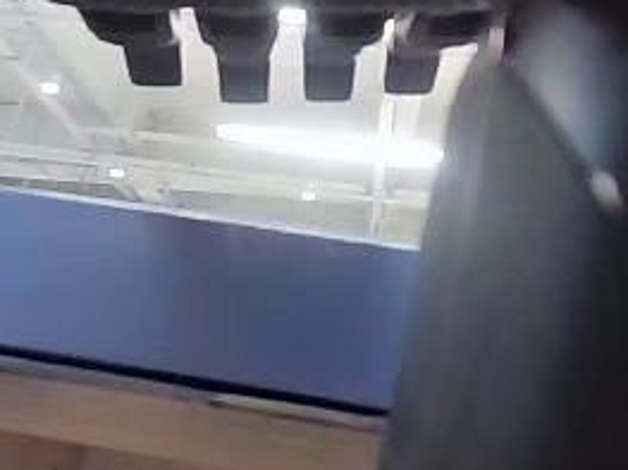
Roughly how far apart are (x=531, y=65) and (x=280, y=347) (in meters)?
0.106

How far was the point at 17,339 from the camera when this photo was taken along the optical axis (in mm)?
150

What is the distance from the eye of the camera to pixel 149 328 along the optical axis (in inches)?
5.98

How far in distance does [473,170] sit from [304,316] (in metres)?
0.093

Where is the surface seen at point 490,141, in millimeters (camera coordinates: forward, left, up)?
(60, -15, 8)

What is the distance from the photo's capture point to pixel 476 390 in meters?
0.058

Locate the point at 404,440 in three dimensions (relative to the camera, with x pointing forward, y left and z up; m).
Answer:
(0.071, -0.009, -0.019)

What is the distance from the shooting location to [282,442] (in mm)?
169

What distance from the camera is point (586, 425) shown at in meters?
0.049

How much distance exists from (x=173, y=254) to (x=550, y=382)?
11.5 cm

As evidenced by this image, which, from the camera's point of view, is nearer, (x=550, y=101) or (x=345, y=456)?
(x=550, y=101)

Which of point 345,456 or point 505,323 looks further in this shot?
point 345,456

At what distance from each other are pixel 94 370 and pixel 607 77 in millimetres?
132

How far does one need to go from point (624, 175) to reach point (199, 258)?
0.119m

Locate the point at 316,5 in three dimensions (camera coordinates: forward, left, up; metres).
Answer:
(0.064, 0.000, 0.021)

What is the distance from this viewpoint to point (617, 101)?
0.046 metres

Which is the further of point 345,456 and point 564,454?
point 345,456

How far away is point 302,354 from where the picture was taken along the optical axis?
0.490 feet

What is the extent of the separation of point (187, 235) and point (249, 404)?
0.127 ft

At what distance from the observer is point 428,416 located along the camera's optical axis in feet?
0.213

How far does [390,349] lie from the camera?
0.149 m
